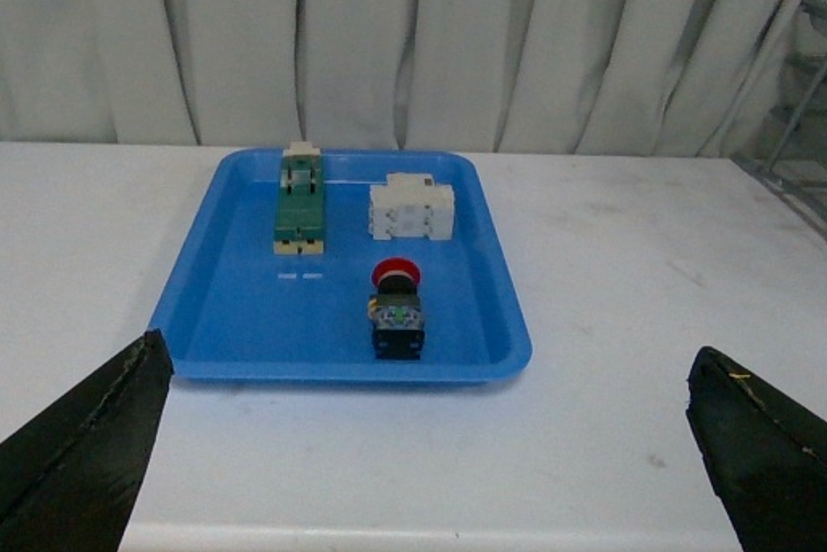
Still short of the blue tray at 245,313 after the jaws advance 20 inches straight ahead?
No
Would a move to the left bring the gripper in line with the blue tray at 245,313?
Yes
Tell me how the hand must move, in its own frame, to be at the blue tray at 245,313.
3.9 inches to the left; 10.1 inches down; 12.6 inches forward
